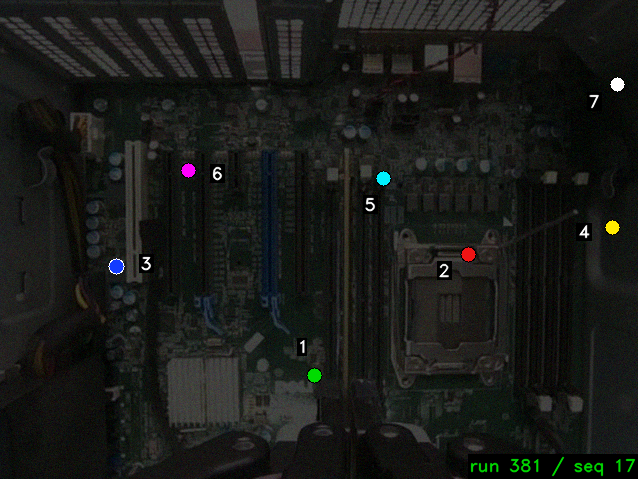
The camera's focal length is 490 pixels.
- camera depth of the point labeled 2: 0.314 meters
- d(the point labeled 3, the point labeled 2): 0.224 meters
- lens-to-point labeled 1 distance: 0.314 meters
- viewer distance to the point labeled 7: 0.289 meters
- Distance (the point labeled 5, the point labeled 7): 0.151 meters
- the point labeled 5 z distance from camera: 0.297 meters
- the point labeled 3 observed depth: 0.305 meters
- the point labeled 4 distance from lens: 0.303 meters
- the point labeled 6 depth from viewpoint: 0.309 meters
